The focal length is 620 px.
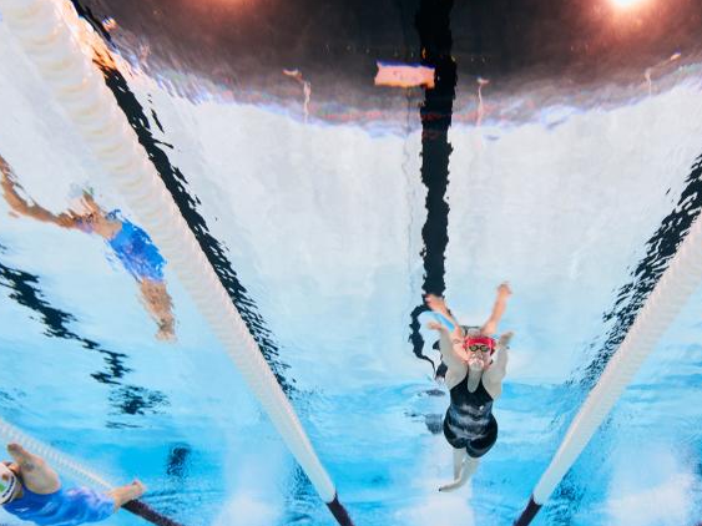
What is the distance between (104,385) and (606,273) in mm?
6907

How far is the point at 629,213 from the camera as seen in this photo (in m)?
4.43

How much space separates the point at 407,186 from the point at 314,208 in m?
0.79

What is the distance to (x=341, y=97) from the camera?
3.77 meters

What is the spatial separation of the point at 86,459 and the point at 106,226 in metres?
8.17

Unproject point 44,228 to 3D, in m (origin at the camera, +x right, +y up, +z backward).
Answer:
(-2.51, 0.27, -5.63)

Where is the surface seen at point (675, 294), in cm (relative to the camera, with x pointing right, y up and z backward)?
(196, -19, -350)

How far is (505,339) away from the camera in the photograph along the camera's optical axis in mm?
5073

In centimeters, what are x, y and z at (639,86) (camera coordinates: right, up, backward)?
(165, 101, -339)

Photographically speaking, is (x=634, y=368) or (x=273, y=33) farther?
(x=634, y=368)

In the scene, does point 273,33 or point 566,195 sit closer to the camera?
point 273,33

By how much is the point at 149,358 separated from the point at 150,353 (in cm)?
17

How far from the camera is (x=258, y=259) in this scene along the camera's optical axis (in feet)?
18.3

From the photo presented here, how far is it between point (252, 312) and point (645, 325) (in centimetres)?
393

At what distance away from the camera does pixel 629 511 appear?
12.5 meters

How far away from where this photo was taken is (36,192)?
16.9ft

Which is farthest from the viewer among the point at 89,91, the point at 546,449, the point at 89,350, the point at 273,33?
the point at 546,449

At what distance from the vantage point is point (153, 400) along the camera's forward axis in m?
9.29

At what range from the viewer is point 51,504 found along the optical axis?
7.22 metres

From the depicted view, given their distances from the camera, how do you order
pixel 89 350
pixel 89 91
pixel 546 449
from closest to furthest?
pixel 89 91 → pixel 89 350 → pixel 546 449

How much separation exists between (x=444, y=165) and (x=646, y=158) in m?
1.34

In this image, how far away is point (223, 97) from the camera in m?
3.87

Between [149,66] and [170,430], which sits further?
[170,430]
